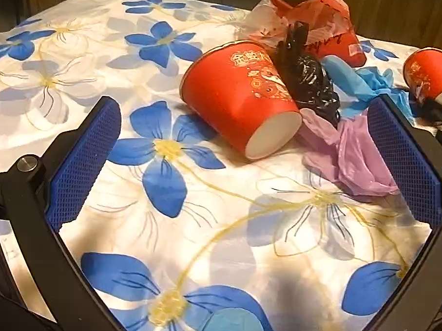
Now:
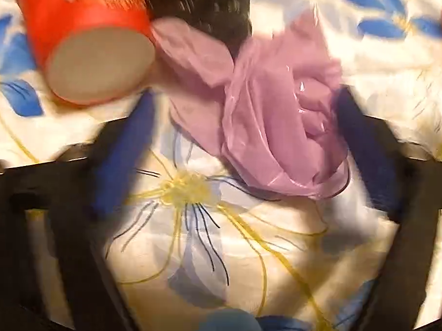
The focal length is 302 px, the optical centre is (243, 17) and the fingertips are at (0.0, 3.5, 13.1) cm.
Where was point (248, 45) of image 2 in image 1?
[343, 122]
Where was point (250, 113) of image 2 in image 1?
[356, 154]
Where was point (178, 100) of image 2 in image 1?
[308, 154]
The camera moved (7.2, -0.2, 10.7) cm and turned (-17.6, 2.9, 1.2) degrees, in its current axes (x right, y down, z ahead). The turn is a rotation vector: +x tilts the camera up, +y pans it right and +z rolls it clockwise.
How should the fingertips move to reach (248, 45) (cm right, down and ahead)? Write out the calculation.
Same point in image 1: (343, 122)
Lens distortion: too large to triangulate
Depth by eye ≈ 14.8 cm
Right of the camera = (x − centre x) × depth ÷ focal length = (248 − 243) × 14.8 ÷ 302 = 0.2 cm
Down from the camera = (y − centre y) × depth ÷ focal length = (45 − 17) × 14.8 ÷ 302 = 1.4 cm
Offset = (right, down, depth) − fingertips = (0.2, 1.4, 14.8) − (0.0, 3.5, 13.1) = (0.2, -2.1, 1.7) cm
Between the fingers? no
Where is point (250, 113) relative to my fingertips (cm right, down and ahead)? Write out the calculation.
Same point in image 1: (356, 154)
Lens distortion: too large to triangulate
Depth by eye ≈ 11.4 cm
Right of the camera = (x − centre x) × depth ÷ focal length = (250 − 243) × 11.4 ÷ 302 = 0.3 cm
Down from the camera = (y − centre y) × depth ÷ focal length = (113 − 17) × 11.4 ÷ 302 = 3.6 cm
Offset = (right, down, depth) − fingertips = (0.3, 3.6, 11.4) − (0.0, 3.5, 13.1) = (0.3, 0.1, -1.7) cm
Between the fingers? yes
